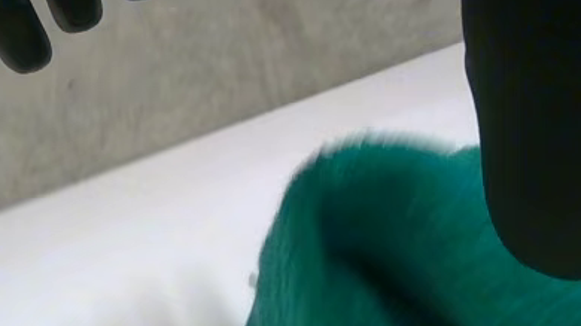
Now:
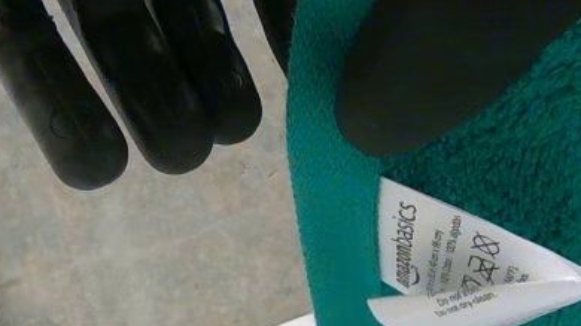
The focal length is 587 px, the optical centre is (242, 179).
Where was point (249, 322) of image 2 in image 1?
out of view
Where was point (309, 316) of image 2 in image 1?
[55, 193]
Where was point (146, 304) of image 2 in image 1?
out of view
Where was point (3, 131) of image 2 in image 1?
out of view
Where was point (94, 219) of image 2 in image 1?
out of view
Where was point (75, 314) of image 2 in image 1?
out of view
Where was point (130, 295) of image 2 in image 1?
out of view
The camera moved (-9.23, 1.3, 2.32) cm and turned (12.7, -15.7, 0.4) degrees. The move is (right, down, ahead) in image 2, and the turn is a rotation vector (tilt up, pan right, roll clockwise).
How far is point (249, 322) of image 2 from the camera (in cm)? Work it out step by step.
Same point in image 1: out of view, so can't triangulate
Depth ≈ 61.0 cm
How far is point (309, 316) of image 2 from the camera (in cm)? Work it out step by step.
Same point in image 1: (55, 193)
Lens distortion: small
With the camera's turn undone = (55, 193) rotated by (-12.7, 15.7, -0.4) degrees = (220, 324)
Parallax in x = 220 - 309 = -89 px
Pixels from centre = 220 - 242 = -22 px
Depth = (focal length · move right - pixels from centre · move ahead) / parallax = (587 · (-9.23) - (-22) · 2.32) / (-89) = (-5418.01 - (-51.04)) / (-89) = -5366.97 / (-89) = 60.3 cm
